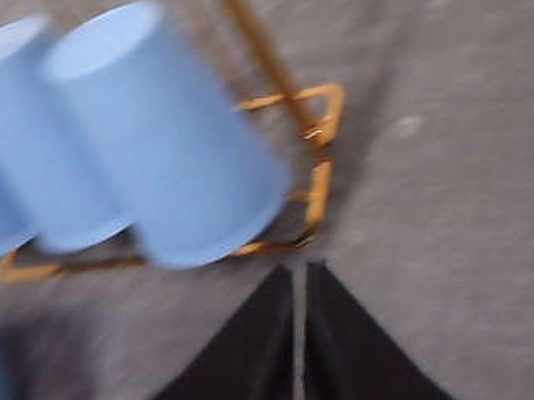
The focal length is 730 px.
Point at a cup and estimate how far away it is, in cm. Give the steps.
Position in the image: (201, 183)
Endpoints: (75, 29), (241, 244)
Apparent span = √((241 - 75)² + (244 - 29)²) = 272 px
Actual span ≈ 12.4 cm
Distance = focal length × actual span / apparent span = 730 × 12.4 / 272 = 33.3 cm
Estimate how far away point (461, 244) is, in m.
0.34
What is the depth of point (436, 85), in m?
0.43
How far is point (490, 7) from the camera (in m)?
0.47
